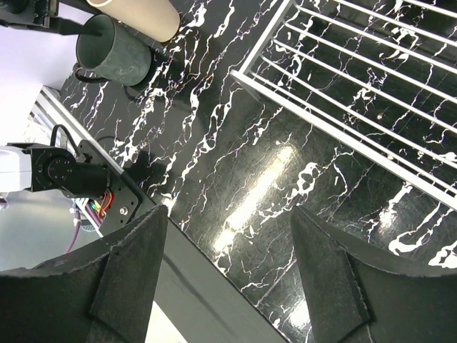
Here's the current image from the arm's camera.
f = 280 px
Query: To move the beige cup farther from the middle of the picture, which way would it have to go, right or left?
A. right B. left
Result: B
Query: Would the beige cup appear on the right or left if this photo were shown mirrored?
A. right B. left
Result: A
